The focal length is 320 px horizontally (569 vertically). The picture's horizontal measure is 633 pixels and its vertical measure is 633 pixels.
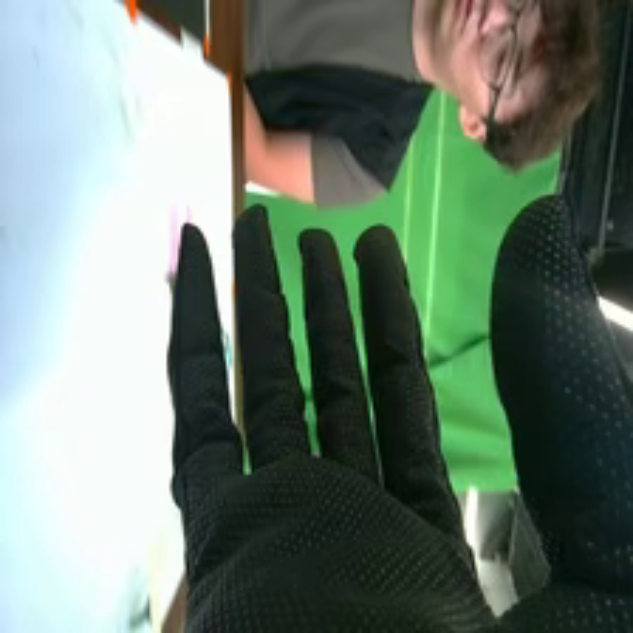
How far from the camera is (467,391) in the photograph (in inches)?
56.63

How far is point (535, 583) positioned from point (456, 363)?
1949mm

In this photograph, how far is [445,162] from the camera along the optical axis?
1.344m

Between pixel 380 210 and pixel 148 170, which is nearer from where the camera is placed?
pixel 148 170

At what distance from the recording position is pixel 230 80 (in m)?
0.407

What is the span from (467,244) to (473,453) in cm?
54.6

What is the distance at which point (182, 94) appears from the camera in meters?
0.297

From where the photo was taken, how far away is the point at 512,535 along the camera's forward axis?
2.900 meters

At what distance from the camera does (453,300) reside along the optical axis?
4.620 feet

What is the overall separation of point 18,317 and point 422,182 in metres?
1.375

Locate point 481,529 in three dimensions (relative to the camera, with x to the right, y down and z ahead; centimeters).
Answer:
(156.4, 117.0, 305.8)

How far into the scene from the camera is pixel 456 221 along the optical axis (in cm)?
137.1

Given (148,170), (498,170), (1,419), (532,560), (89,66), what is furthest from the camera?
(532,560)

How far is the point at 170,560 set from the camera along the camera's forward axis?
1.001 feet

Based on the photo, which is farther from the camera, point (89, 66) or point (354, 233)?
point (354, 233)

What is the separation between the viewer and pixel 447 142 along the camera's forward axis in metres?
1.333

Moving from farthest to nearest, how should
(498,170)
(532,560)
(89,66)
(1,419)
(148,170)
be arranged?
(532,560) → (498,170) → (148,170) → (89,66) → (1,419)

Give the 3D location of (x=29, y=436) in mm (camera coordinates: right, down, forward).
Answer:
(-153, 36, 168)

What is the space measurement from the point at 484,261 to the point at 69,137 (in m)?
1.473

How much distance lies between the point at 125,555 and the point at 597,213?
3.040 m

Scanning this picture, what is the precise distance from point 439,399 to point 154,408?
1383 mm

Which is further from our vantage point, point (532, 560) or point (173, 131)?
point (532, 560)

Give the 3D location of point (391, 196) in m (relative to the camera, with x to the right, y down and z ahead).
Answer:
(0.311, -0.288, 1.384)
